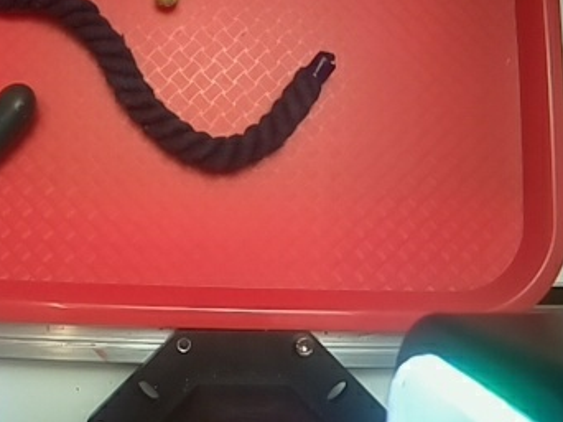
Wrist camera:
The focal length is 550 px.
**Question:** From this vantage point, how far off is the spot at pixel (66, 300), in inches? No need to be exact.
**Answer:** 11

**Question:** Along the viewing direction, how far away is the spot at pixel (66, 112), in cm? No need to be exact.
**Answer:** 28

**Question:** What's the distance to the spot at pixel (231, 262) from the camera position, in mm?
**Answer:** 293

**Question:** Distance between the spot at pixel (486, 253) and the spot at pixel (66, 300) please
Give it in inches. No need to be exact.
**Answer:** 9

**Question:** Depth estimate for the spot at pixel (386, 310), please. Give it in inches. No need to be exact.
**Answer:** 12

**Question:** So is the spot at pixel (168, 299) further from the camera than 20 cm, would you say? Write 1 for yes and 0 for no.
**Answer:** 1

